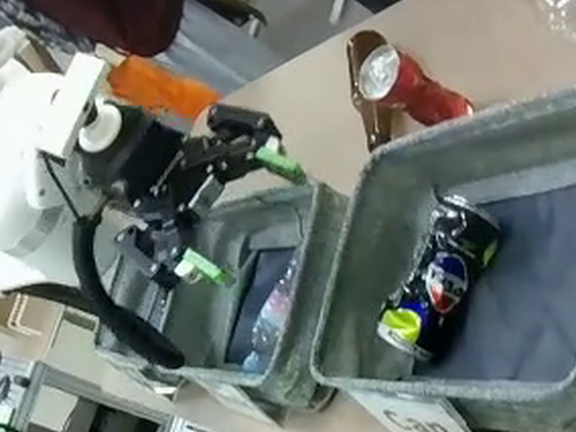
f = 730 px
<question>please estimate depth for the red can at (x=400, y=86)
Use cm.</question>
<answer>64.7 cm.</answer>
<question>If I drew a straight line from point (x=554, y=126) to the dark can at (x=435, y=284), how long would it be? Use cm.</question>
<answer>That's roughly 15.9 cm.</answer>
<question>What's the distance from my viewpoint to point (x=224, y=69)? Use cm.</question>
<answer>I'd say 251.0 cm.</answer>
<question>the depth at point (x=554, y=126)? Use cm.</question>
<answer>The camera is 53.8 cm from point (x=554, y=126).</answer>
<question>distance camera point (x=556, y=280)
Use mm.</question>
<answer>Looks like 538 mm.</answer>
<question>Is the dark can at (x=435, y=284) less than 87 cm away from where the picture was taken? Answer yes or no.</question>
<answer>yes</answer>
